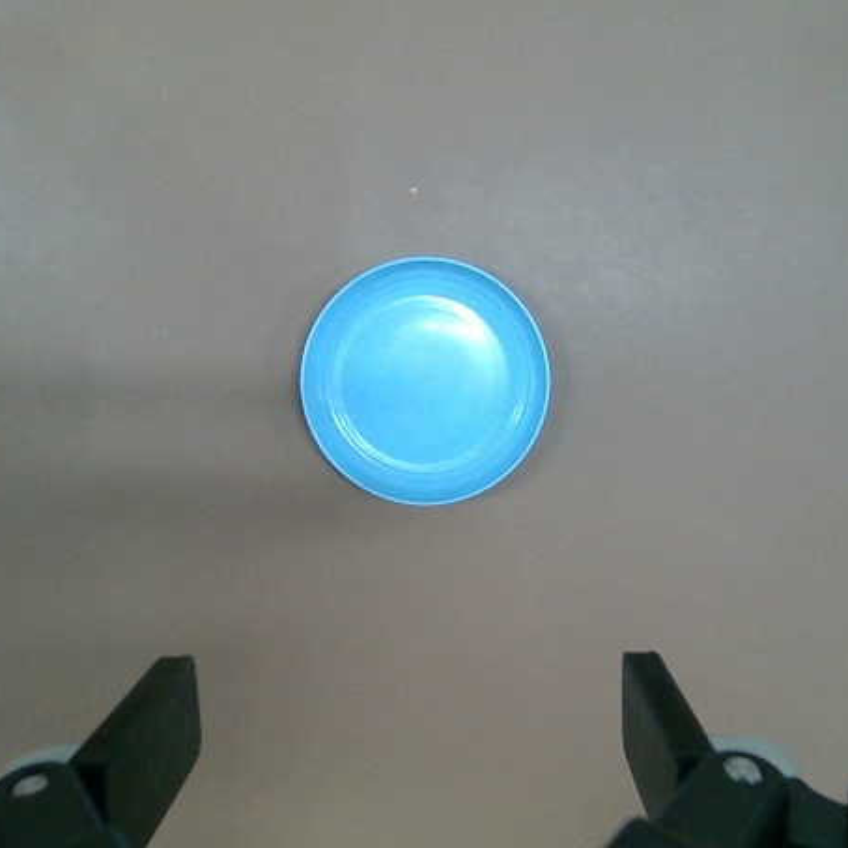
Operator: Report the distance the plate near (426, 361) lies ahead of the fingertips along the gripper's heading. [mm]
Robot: 432 mm
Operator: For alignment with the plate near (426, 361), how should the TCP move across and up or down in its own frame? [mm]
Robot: left by 11 mm and up by 44 mm
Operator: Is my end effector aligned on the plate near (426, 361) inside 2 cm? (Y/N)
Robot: N
